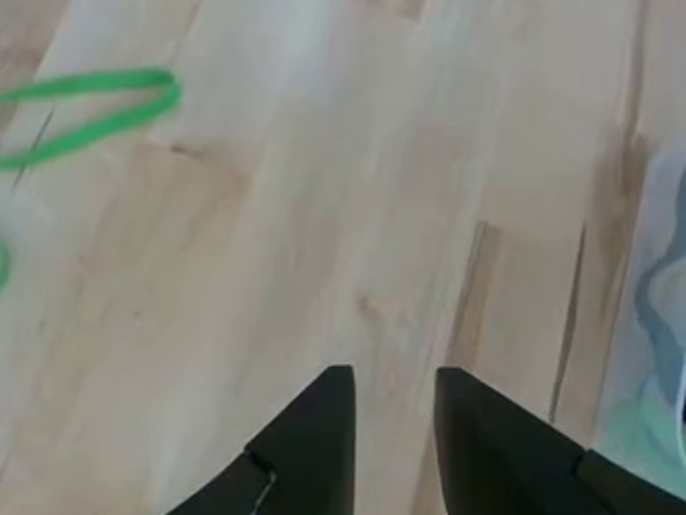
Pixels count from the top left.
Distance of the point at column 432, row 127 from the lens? about 27.3cm
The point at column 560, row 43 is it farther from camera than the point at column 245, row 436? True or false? true
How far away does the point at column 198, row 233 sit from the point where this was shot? about 24.2cm
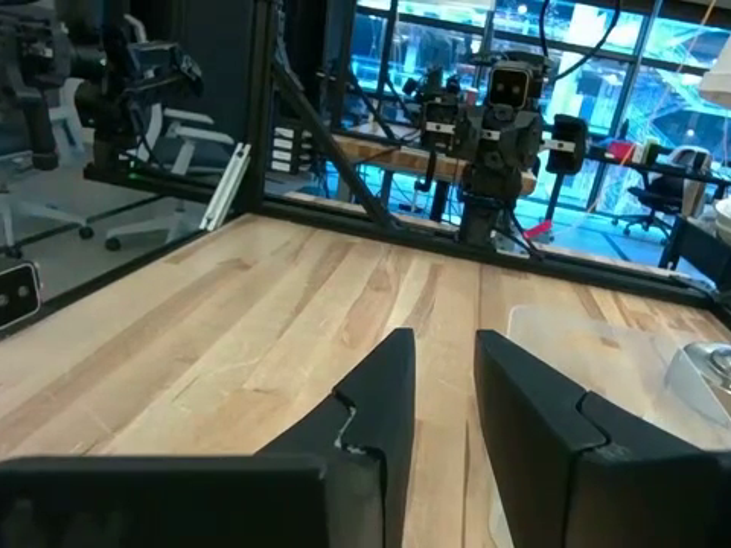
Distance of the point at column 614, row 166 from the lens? about 425.6cm
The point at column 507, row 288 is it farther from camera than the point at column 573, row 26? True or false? false
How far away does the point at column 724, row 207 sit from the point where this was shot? about 122.0cm
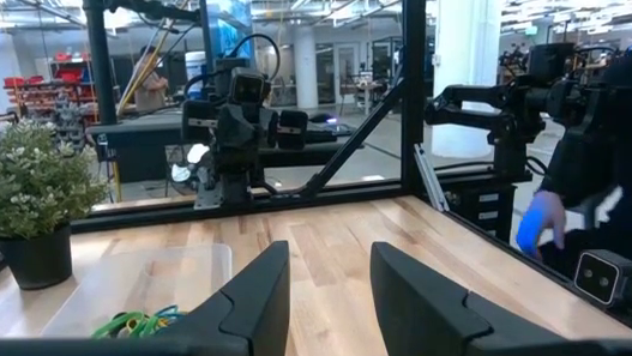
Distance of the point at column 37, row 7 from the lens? about 347.5cm
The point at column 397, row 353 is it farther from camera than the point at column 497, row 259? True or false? false
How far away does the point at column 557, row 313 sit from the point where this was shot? about 34.2cm
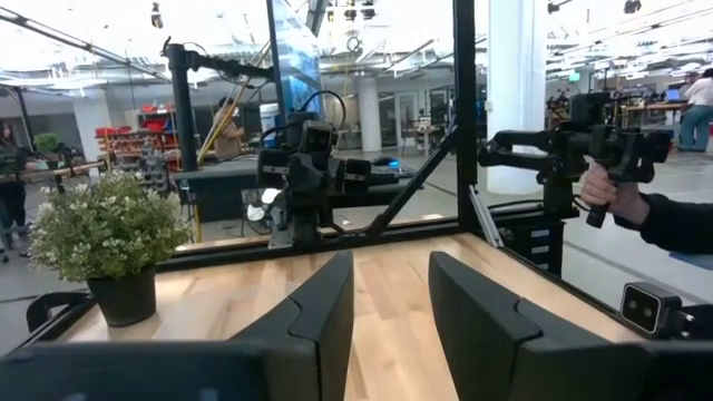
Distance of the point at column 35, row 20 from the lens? about 356.4cm
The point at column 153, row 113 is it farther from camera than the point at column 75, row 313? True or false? true
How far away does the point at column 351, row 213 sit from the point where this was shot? about 69.8cm
